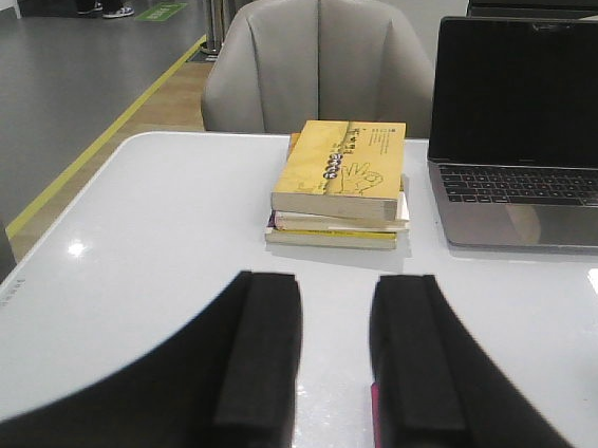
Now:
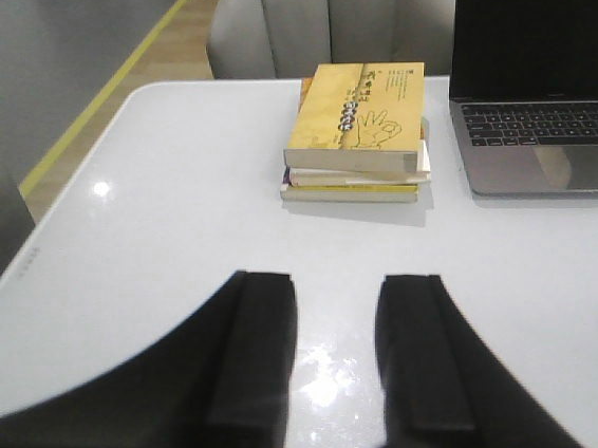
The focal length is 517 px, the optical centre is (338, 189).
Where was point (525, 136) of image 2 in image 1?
[498, 195]
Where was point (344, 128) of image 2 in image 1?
[329, 176]
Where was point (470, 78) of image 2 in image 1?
[448, 141]
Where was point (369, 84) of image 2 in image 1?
[353, 139]
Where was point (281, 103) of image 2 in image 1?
[269, 155]
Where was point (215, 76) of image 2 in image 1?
[206, 129]
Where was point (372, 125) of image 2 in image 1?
[355, 174]
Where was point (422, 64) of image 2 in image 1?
[403, 125]
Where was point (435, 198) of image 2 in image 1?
[413, 247]
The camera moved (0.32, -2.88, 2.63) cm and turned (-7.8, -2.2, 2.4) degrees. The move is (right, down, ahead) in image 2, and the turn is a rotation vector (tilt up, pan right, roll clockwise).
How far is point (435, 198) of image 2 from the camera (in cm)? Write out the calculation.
Same point in image 1: (413, 247)
Lens distortion: small
With the camera's turn undone = (413, 247) rotated by (7.8, 2.2, -2.4) degrees = (434, 173)
Disparity in y = 173 - 198 = -25 px
Pixels from centre = 173 - 189 = -16 px
Depth = (focal length * move down - pixels from centre * move ahead) / disparity = (517 * (-2.88) - (-16) * 2.63) / (-25) = (-1488.96 - (-42.08)) / (-25) = -1446.88 / (-25) = 57.9 cm
